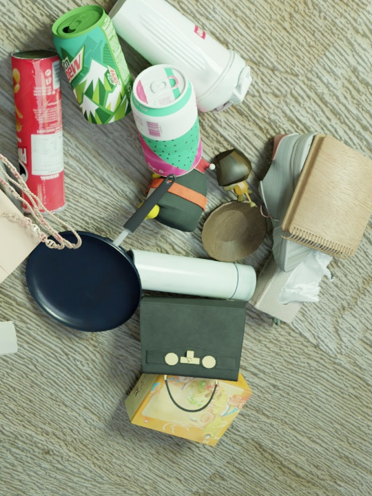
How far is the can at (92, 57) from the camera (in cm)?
87.5
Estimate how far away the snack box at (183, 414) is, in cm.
121.5
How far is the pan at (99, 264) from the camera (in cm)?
100.8
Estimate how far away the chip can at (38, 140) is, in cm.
92.7
